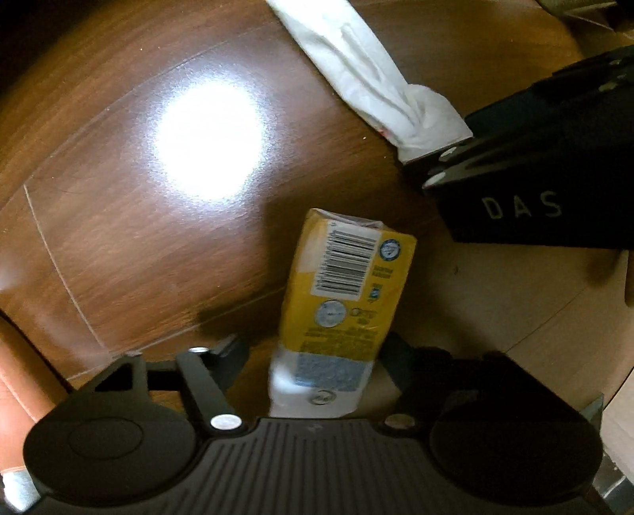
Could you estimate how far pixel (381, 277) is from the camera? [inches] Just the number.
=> 4.5
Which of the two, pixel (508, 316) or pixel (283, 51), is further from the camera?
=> pixel (508, 316)
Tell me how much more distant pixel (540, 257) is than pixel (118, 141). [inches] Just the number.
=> 2.1
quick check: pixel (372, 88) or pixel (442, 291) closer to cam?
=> pixel (372, 88)
